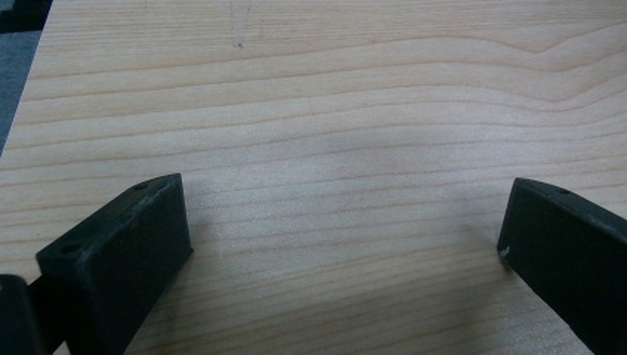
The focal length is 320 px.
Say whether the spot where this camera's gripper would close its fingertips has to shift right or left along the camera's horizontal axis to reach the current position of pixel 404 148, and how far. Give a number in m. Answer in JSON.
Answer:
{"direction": "right", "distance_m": 0.027}

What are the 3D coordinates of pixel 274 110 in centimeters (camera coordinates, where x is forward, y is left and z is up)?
(13.4, 1.6, 2.8)

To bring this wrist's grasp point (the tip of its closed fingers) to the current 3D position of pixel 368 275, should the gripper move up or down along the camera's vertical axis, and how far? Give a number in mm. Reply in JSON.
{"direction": "down", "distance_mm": 26}

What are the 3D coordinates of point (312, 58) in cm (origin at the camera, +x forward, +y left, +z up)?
(14.6, 0.0, 5.4)

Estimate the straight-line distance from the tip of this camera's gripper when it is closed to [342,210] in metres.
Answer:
0.006

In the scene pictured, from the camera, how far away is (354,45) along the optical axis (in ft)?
0.493

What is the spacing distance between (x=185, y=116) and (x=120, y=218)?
0.076 m

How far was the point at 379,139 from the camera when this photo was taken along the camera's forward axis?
5.14 inches

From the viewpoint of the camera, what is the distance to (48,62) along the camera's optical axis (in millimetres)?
138

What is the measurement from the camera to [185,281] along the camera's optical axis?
10.6cm

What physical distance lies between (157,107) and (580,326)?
152 mm

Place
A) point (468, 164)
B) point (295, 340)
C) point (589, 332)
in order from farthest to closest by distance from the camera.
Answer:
point (468, 164) > point (295, 340) > point (589, 332)

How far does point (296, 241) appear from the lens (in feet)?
0.370

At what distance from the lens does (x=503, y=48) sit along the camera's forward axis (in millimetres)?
154

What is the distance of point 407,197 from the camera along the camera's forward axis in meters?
0.121

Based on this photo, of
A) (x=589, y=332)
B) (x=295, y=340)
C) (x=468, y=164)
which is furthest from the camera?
(x=468, y=164)

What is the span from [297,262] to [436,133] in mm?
77

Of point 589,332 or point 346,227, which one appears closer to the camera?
point 589,332

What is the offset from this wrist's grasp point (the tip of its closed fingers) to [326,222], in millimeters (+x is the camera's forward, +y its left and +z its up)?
(2, 5, -9)

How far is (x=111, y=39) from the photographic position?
0.144 m

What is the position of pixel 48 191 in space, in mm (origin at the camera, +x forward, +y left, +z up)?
(116, 97, -5)

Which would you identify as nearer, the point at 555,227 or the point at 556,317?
the point at 555,227

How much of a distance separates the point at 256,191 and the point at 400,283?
6.0cm

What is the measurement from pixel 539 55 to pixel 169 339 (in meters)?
0.195

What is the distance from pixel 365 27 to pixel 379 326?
0.132m

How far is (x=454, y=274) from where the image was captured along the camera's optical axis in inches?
4.35
